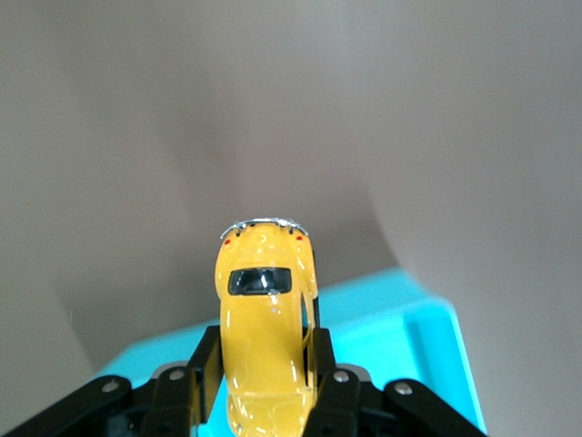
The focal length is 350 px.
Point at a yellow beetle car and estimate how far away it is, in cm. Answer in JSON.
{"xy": [265, 266], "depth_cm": 14.7}
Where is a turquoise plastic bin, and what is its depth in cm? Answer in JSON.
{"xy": [396, 331], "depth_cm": 35.6}
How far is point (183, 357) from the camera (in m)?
0.285
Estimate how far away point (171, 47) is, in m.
0.309
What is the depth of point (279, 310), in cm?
14.3
